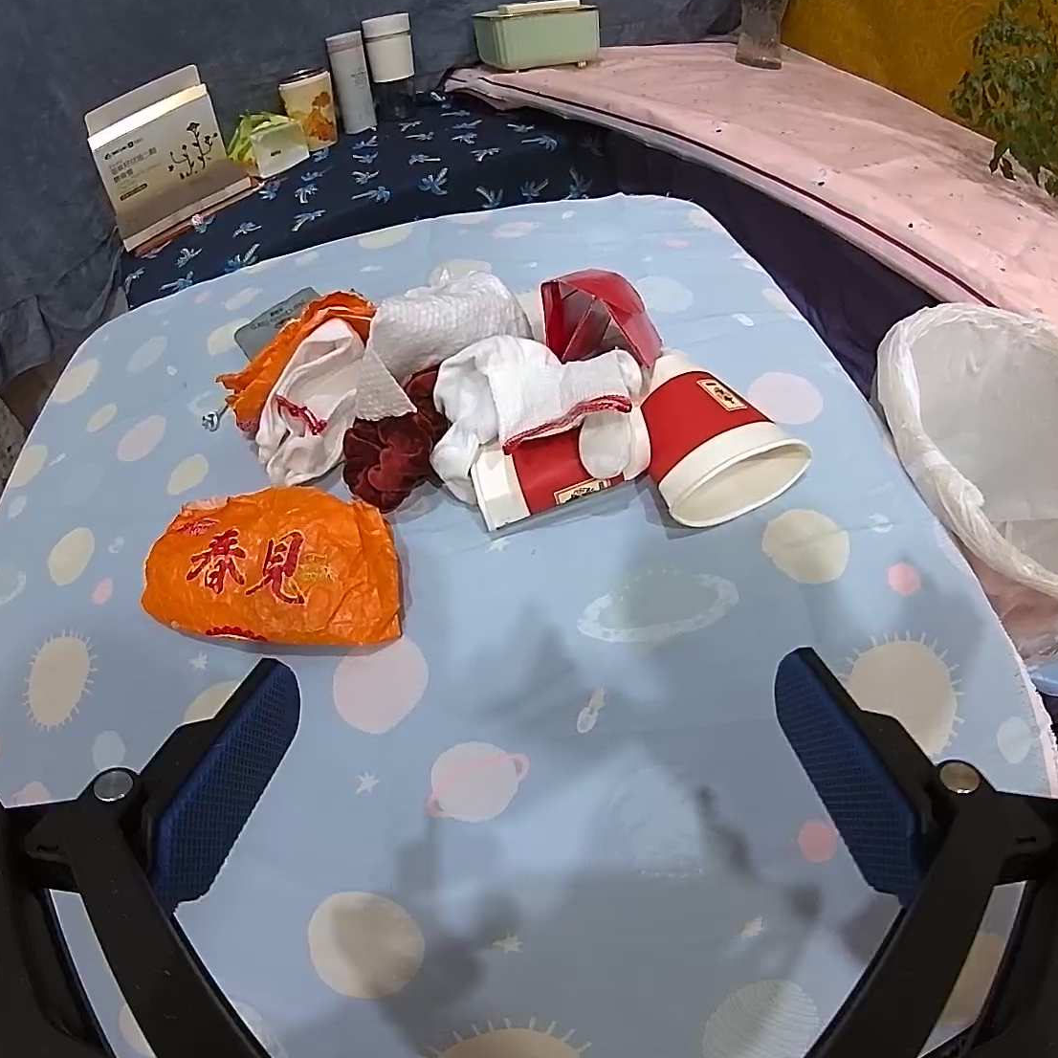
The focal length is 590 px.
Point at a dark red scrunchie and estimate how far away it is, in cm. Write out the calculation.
Location: (388, 451)
Opposite edges: (385, 418), (434, 475)
Apparent size = √((434 - 385)² + (475 - 418)²) = 75 px
Physical size ≈ 3.7 cm
Depth = focal length × physical size / apparent size = 590 × 3.7 / 75 = 29.1 cm
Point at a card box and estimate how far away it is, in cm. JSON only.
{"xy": [163, 151], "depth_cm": 67.9}
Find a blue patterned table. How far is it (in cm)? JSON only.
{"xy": [531, 773], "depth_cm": 21.9}
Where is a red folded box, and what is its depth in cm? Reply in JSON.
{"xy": [597, 313], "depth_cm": 28.9}
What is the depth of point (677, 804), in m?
0.21
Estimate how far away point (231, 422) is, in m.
0.36
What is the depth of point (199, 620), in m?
0.26
